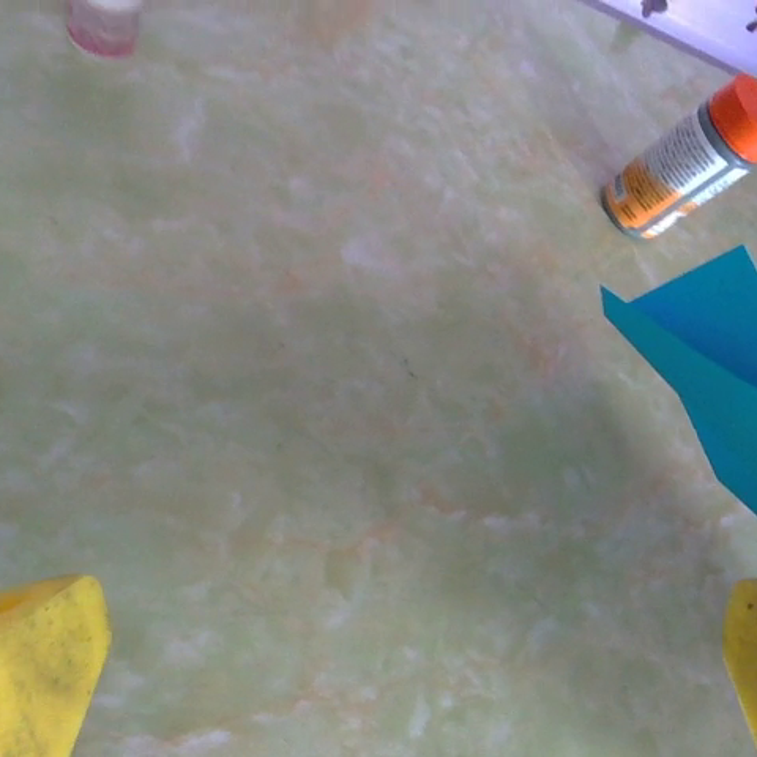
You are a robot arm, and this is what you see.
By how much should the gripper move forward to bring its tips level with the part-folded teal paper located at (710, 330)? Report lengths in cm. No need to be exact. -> ~17 cm
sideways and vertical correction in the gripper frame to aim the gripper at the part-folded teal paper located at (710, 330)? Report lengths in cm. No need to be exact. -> right: 12 cm / down: 4 cm
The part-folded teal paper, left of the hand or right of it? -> right
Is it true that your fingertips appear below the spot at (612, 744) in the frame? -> no
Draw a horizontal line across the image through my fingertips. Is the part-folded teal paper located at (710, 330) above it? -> yes
